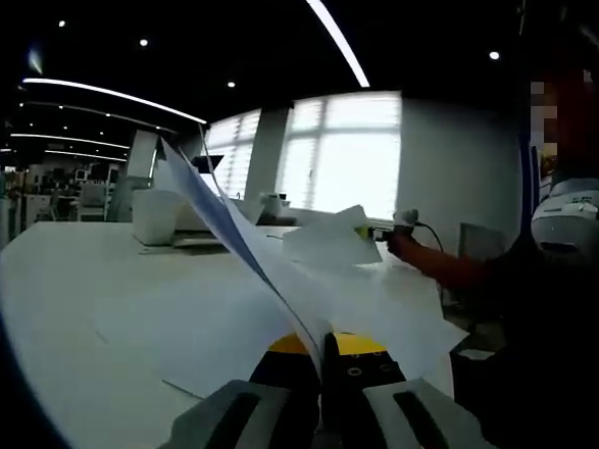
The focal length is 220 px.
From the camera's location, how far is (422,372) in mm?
136

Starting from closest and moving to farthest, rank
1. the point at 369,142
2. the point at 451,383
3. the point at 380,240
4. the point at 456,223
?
the point at 451,383, the point at 380,240, the point at 456,223, the point at 369,142

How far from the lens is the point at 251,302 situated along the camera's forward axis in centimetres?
28.0

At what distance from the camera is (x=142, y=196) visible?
1.482ft

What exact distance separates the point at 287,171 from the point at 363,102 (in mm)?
1521

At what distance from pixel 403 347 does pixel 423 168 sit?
8.174 feet

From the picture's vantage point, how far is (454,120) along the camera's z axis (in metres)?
1.886

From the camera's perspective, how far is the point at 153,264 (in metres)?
0.348

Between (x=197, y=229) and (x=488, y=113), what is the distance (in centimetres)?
314.3

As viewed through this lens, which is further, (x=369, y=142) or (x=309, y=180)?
(x=309, y=180)

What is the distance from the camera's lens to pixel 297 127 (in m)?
3.105

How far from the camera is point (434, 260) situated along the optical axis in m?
0.510

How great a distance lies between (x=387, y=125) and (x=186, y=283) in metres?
2.817

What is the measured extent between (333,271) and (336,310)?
229 mm

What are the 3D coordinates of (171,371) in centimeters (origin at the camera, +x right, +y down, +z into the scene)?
(-10.2, 11.0, 11.3)

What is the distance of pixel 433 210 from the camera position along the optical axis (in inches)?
81.58

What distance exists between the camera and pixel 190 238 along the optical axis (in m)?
0.593

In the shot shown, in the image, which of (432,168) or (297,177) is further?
(297,177)

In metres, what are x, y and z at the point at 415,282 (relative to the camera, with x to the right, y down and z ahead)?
(0.284, 0.142, 0.459)

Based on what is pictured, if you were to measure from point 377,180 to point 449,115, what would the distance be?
4.333 ft

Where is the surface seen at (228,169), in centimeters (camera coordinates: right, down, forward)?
(-137.4, -103.8, 385.1)

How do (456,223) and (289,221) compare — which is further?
(289,221)

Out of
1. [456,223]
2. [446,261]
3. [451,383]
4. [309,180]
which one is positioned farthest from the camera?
[309,180]
